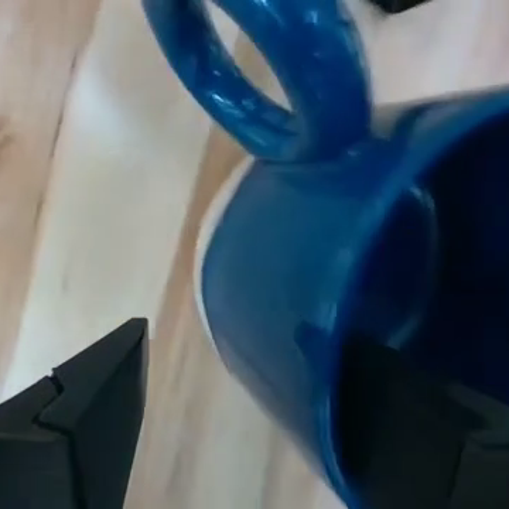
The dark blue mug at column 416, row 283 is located 3.0 in from the end effector's fingertips.
